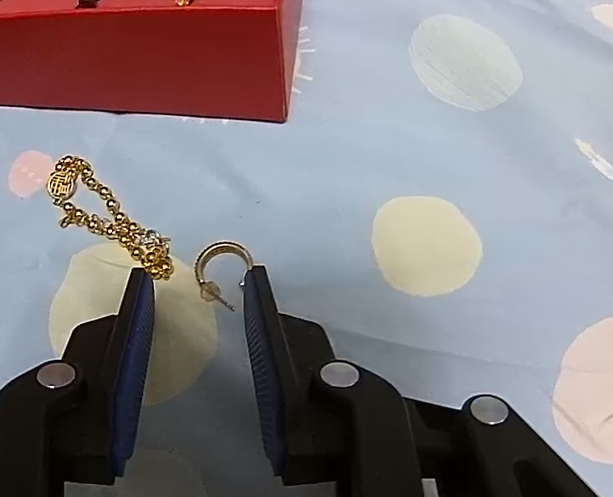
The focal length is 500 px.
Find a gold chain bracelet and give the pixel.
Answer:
[109,213]

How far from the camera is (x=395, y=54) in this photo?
0.583 feet

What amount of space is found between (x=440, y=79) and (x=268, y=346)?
126 mm

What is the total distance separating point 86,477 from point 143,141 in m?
0.121

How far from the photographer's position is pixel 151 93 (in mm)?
154

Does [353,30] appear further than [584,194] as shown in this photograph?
Yes

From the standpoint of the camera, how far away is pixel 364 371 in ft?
0.284

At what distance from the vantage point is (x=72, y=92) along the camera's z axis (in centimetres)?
15.6

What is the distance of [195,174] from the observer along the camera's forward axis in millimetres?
156

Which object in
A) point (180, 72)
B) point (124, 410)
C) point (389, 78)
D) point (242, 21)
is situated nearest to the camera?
point (124, 410)

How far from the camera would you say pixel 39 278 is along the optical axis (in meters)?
0.140

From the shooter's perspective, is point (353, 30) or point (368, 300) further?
point (353, 30)

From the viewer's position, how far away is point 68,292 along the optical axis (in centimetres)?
13.9

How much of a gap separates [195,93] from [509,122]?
11.1cm

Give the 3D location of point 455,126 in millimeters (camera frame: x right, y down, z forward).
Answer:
(53, -40, 165)

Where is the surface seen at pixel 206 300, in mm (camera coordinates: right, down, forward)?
(-28, 15, 139)

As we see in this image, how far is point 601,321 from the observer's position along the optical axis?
0.137m

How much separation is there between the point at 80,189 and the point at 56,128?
1.24 inches
